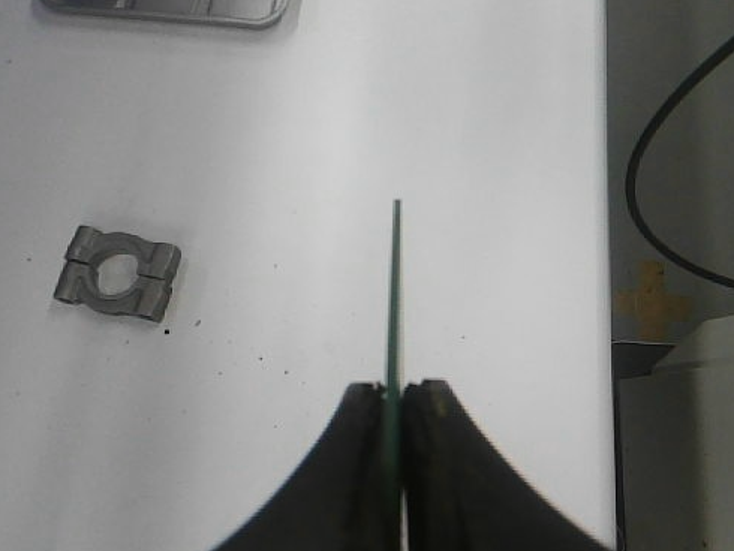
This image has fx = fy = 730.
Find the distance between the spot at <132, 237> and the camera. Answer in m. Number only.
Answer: 0.368
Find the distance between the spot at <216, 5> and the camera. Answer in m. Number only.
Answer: 0.426
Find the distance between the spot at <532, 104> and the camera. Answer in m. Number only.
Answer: 0.395
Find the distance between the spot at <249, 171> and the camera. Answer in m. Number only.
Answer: 0.389
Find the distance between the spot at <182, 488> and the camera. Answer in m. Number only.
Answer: 0.334
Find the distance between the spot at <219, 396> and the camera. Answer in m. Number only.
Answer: 0.347
